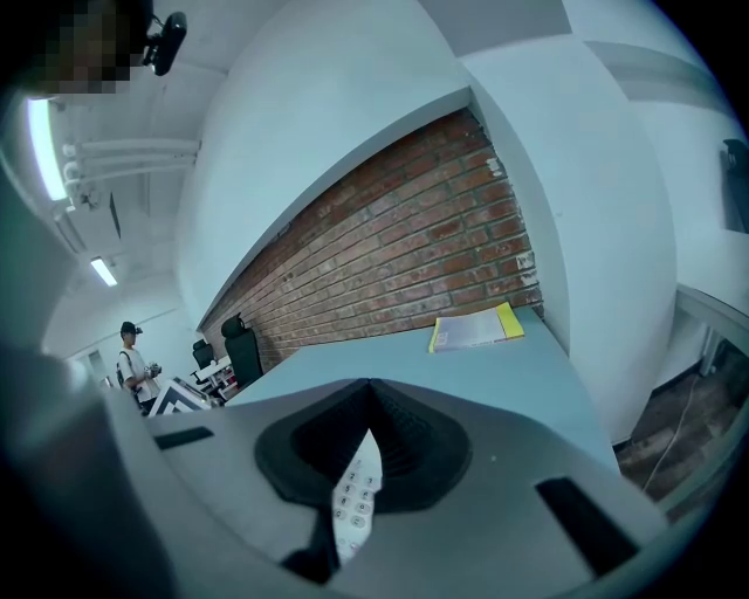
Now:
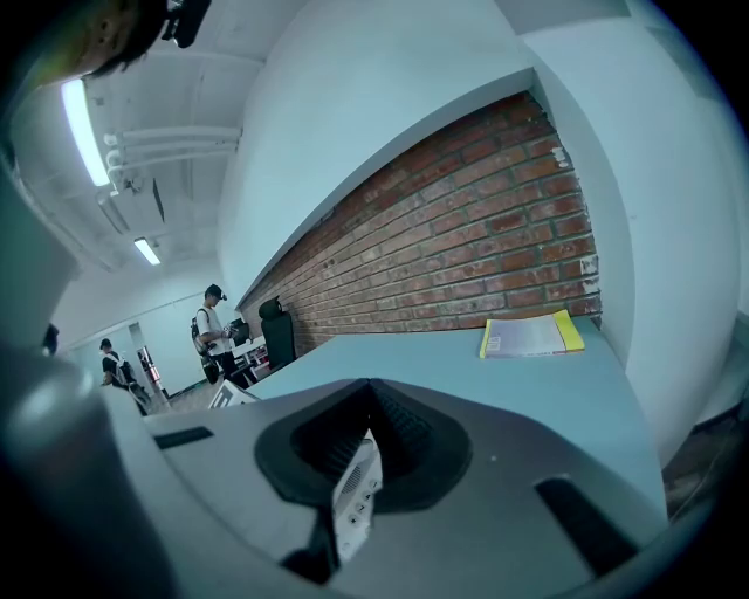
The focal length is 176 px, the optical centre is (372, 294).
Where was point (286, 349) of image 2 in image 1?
[252, 366]
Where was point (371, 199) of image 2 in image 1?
[324, 214]
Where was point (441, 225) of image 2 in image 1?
[388, 236]
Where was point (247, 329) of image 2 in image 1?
[211, 350]
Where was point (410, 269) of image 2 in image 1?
[363, 278]
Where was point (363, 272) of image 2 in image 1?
[321, 283]
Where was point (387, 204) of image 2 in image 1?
[339, 218]
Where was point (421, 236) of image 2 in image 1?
[371, 247]
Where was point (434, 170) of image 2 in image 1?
[380, 186]
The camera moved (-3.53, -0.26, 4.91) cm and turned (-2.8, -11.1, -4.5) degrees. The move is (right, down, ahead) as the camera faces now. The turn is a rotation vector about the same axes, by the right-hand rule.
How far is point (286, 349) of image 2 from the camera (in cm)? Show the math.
In image 1: (252, 366)
Lens distortion: too large to triangulate
Depth by eye ≈ 133.9 cm
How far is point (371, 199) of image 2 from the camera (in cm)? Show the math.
In image 1: (324, 214)
Lens distortion: small
Corrected for the turn = (324, 214) rotated by (2.8, 11.1, 4.5) degrees = (365, 204)
Parallax in x = 365 - 371 = -6 px, too small to triangulate
Depth by eye ≈ 68.6 cm
